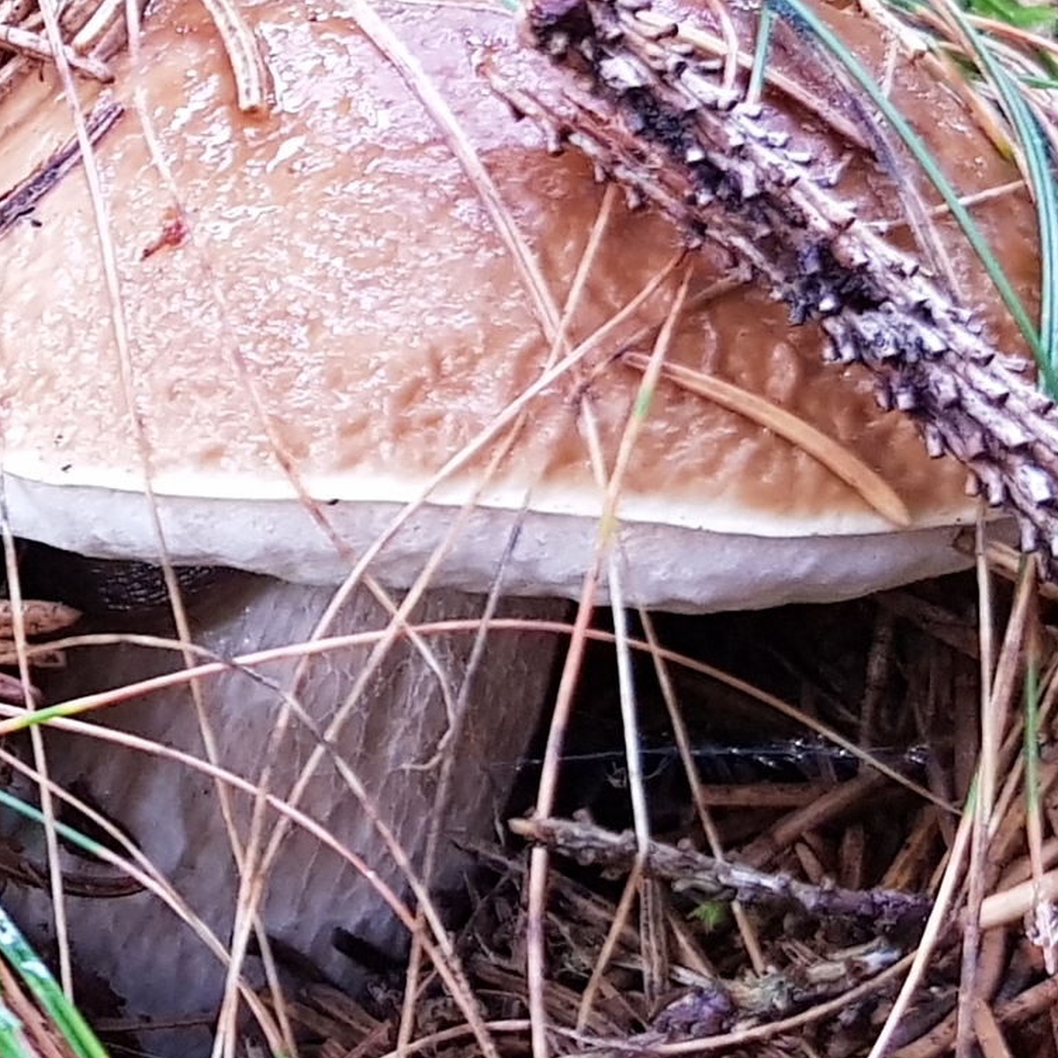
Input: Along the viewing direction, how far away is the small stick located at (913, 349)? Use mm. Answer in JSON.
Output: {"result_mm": 208}
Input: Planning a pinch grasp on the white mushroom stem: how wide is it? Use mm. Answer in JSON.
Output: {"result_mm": 43}
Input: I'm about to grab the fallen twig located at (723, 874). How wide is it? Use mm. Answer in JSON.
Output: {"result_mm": 3}
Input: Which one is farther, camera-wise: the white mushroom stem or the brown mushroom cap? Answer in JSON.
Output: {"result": "white mushroom stem"}
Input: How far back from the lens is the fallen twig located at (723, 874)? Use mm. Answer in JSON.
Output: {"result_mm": 229}
